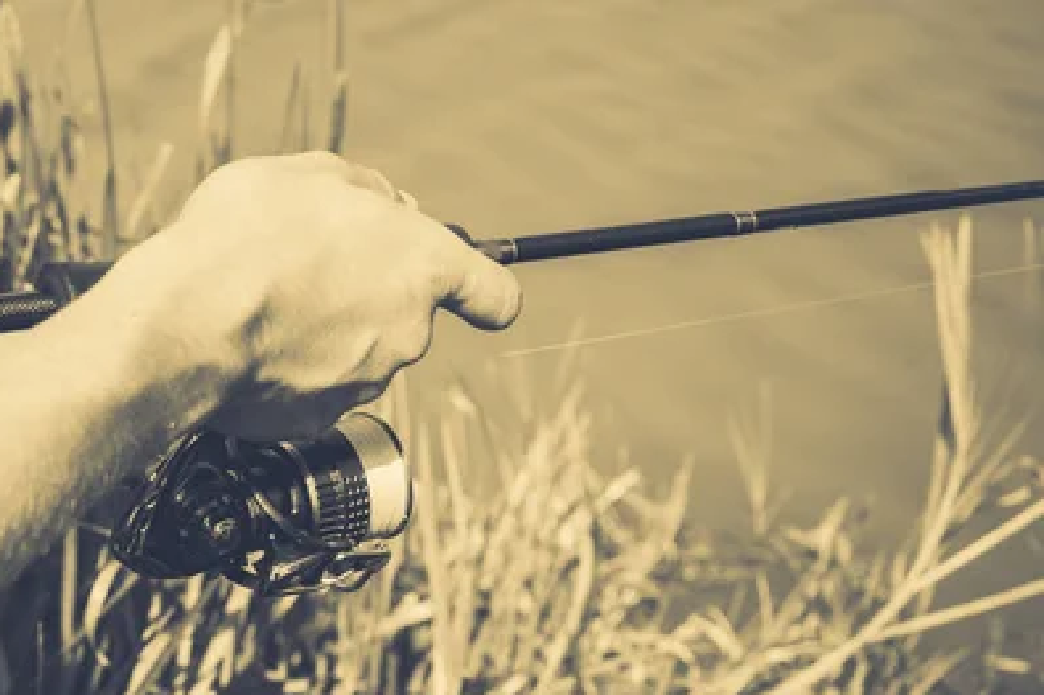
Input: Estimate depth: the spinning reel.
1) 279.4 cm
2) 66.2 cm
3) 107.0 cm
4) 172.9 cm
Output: 3) 107.0 cm
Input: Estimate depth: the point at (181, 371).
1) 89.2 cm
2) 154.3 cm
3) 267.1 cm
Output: 1) 89.2 cm
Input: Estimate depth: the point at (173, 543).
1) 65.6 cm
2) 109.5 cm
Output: 2) 109.5 cm
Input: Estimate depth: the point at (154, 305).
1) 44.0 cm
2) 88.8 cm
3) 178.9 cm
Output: 2) 88.8 cm
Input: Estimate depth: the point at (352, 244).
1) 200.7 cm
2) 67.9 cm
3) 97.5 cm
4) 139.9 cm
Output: 3) 97.5 cm
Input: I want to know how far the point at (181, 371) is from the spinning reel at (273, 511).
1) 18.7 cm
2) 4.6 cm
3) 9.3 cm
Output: 1) 18.7 cm
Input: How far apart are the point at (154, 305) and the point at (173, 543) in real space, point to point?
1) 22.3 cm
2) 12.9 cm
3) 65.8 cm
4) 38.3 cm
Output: 1) 22.3 cm
